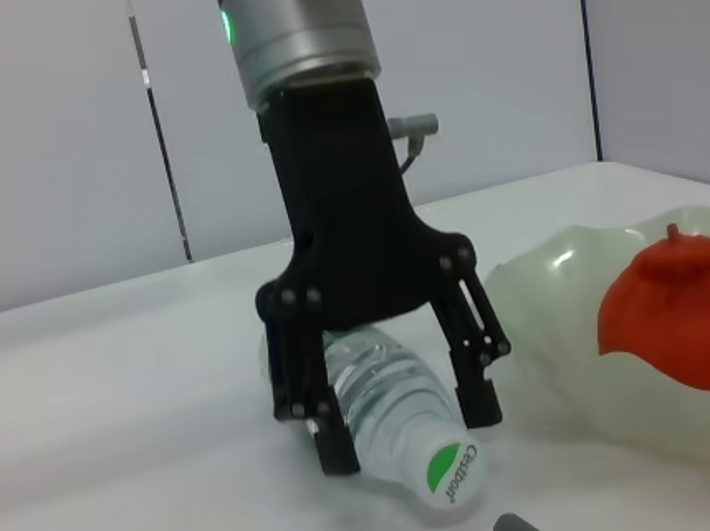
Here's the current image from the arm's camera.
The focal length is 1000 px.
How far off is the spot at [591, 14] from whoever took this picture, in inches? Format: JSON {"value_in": 35.9}
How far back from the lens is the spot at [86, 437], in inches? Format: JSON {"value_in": 22.0}
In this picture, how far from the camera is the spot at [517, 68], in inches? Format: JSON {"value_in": 36.2}
